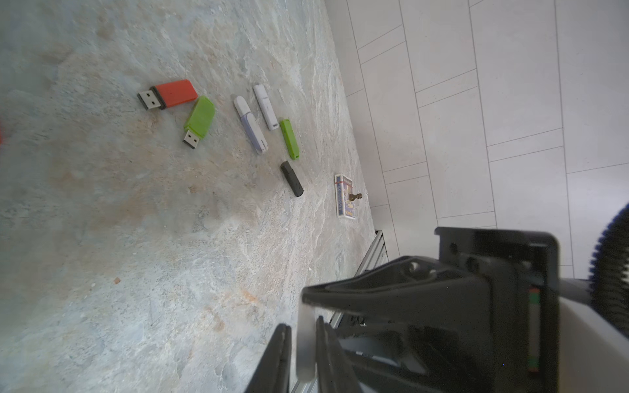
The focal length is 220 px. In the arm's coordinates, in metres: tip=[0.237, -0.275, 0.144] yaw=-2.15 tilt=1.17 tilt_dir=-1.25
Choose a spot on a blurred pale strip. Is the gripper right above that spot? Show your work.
Blurred pale strip: at (305, 343)
Spot straight below the gripper: (162, 313)
Offset right in the picture ≈ -0.012 m, after correcting for the viewing angle (in raw pixels, the point is right of the landing spot)
Offset up in the picture ≈ -0.002 m
Picture right, in the arm's axes = (cos(yaw), sin(yaw)) = (cos(-2.15), sin(-2.15)) = (-0.547, -0.837)
Picture up, in the arm's axes = (-sin(yaw), cos(yaw)) = (0.837, -0.547)
Move = offset right × picture right + offset up × picture up = -0.012 × (-0.547, -0.837) + (-0.002) × (0.837, -0.547) = (0.005, 0.011) m
New position = tip + move = (0.237, -0.275) + (0.005, 0.011) = (0.242, -0.264) m
Distance to move = √(0.005² + 0.011²) = 0.012 m
Lined up (within 0.02 m)? 0.012 < 0.02, so yes
